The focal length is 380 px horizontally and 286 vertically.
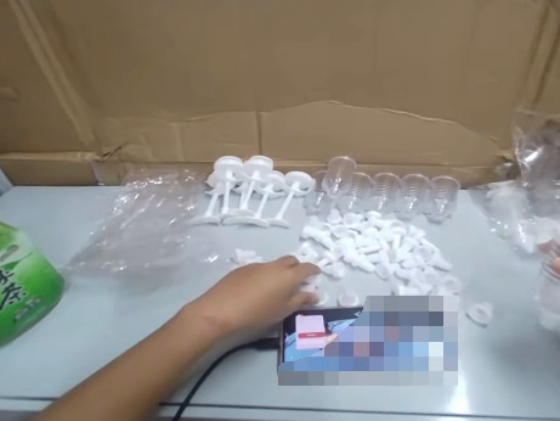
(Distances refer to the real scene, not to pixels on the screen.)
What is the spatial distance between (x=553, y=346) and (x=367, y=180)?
334mm

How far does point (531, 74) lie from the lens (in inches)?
17.53

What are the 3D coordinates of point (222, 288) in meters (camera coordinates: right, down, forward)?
(-0.048, 0.087, 0.373)

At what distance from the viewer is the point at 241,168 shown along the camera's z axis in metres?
0.60

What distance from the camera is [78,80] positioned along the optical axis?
0.57 metres

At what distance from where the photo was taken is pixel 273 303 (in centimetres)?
38.2

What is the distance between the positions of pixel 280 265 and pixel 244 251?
0.380ft

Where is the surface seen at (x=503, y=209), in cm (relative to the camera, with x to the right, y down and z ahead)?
(32.0, -0.3, 52.8)

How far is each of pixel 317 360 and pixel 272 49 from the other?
47.9cm

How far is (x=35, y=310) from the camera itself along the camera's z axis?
465 mm

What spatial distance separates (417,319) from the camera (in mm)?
361

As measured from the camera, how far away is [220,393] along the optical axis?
38.9cm

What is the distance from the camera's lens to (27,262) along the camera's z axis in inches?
16.95

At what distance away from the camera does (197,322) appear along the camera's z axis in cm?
34.2

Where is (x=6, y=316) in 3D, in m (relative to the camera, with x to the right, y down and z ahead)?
(-0.262, 0.128, 0.436)
